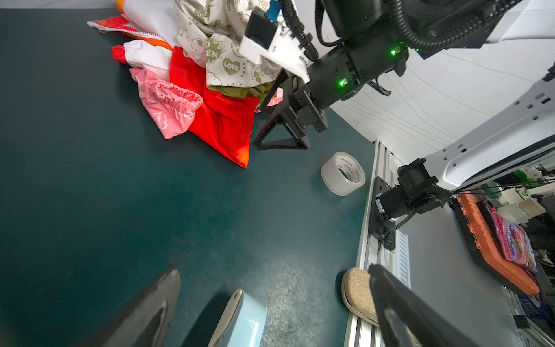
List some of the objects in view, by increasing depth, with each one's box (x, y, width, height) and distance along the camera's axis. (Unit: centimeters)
1. pink drawstring pouch: [130, 68, 73, 71], 29.4 cm
2. red fabric bag: [170, 47, 89, 121], 34.0 cm
3. white tape roll: [321, 152, 44, 44], 43.2 cm
4. orange black case: [450, 194, 89, 101], 64.5 cm

